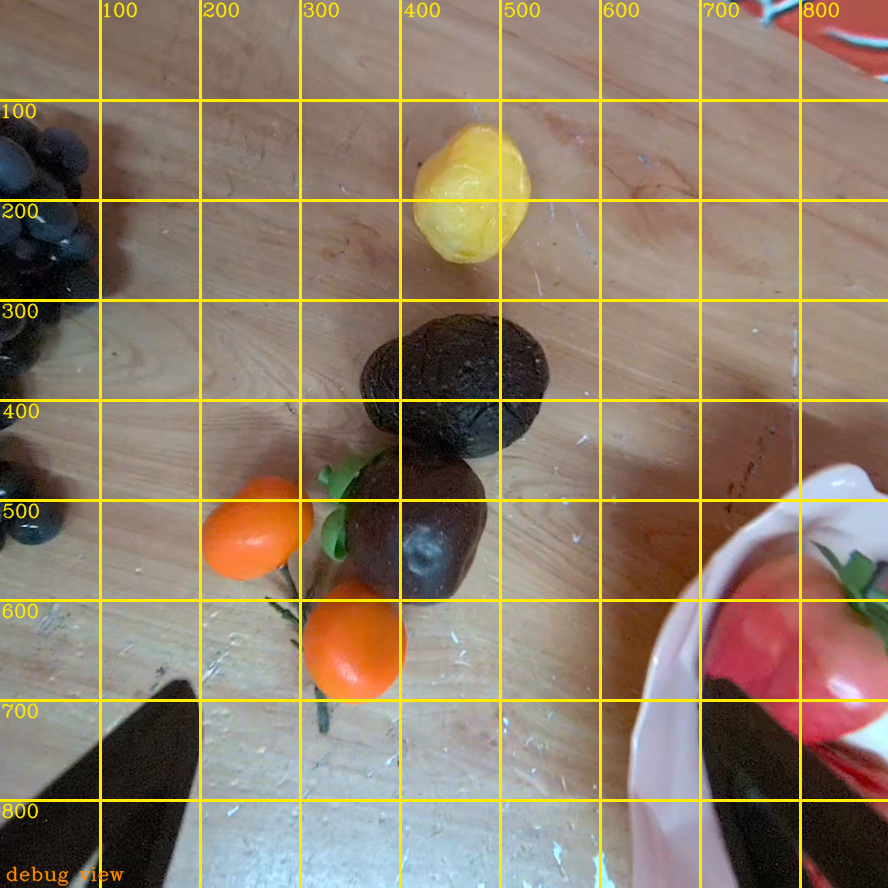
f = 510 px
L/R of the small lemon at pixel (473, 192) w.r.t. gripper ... right
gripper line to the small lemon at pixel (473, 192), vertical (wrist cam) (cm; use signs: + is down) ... -6.7
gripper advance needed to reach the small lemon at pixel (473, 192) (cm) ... 17.9
